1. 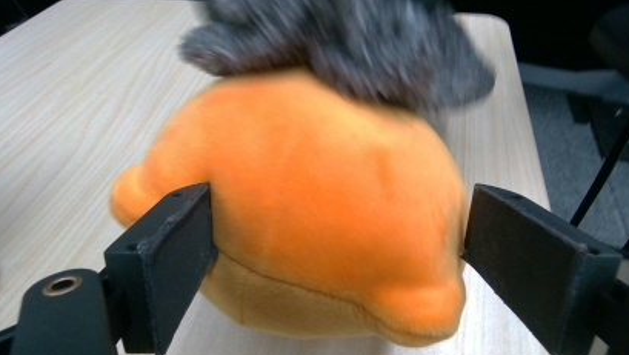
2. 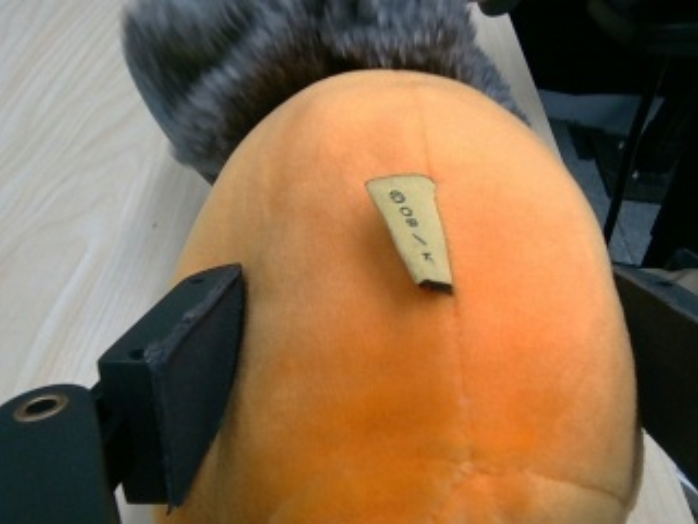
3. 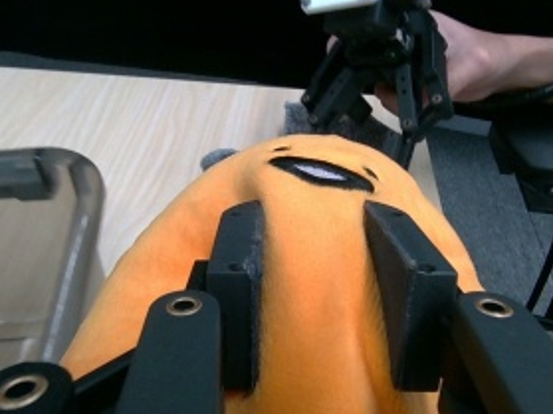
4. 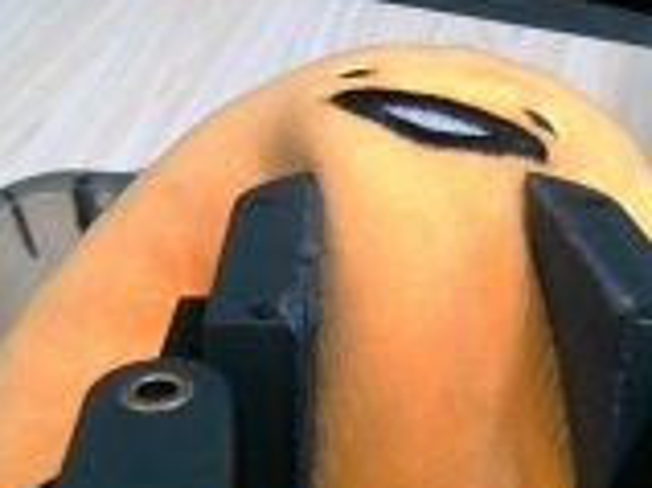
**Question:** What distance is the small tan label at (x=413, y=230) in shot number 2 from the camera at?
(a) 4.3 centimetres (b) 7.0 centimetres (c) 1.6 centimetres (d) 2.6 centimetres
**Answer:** b

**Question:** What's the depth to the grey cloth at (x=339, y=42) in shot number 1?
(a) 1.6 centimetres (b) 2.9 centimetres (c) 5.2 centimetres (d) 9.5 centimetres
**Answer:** d

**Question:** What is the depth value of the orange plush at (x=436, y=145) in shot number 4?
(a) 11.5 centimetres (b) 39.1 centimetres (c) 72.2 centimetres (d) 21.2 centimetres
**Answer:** a

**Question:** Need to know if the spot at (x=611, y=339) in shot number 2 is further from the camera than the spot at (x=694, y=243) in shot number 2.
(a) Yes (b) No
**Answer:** b

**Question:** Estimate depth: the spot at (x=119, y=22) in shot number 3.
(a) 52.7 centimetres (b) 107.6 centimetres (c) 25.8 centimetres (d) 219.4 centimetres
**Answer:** b

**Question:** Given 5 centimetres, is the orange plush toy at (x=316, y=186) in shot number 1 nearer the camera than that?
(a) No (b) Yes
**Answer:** a

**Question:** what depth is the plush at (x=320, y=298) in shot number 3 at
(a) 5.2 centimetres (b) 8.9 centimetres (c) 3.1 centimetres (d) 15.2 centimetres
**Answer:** b

